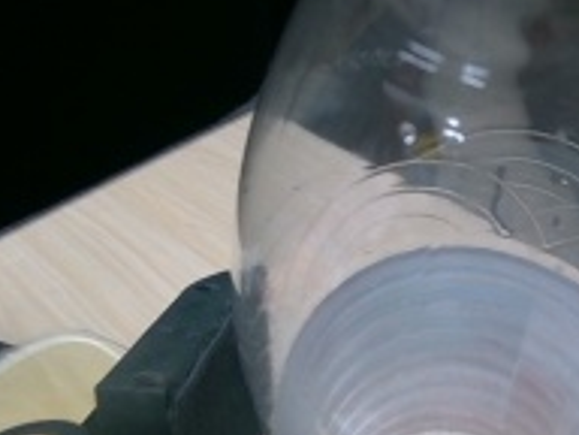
Nearer to camera: pixel <22, 285>, or pixel <104, 367>? Answer in JSON. -> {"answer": "pixel <104, 367>"}
Tell me how far it is between pixel <104, 367> and pixel <64, 212>. [mm] Answer in JSON. -> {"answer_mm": 339}
Pixel <58, 261> is how far from the camera in mm? Answer in JSON. -> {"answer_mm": 569}
Compute the depth of pixel <233, 146> in camera coordinates. [mm] Answer in JSON. -> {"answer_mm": 679}
